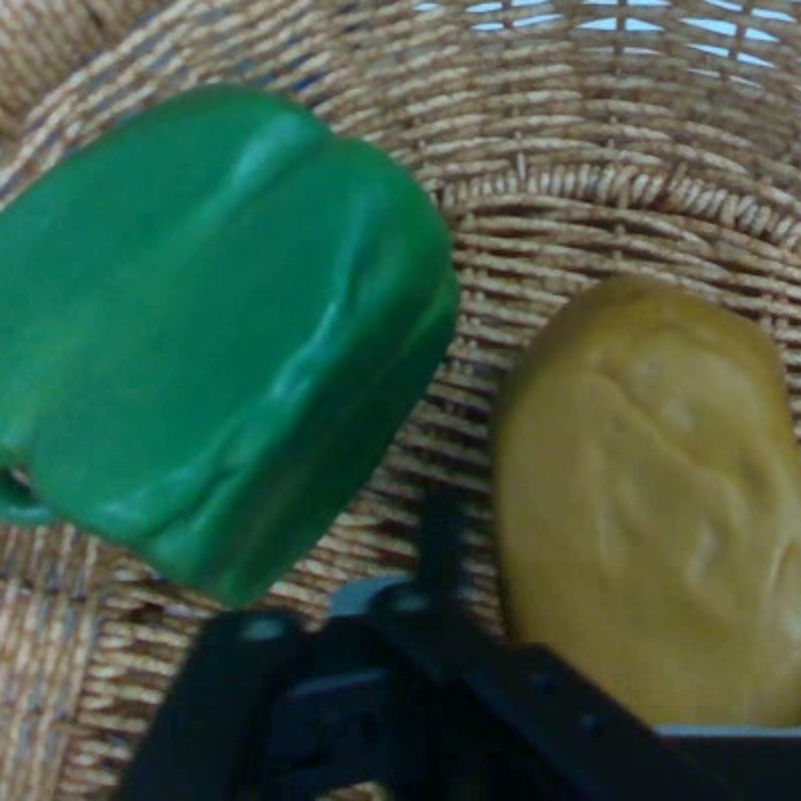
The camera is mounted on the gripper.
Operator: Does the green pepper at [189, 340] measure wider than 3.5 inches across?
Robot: Nope.
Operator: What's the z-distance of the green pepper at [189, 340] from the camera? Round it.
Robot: Approximately 6 inches.
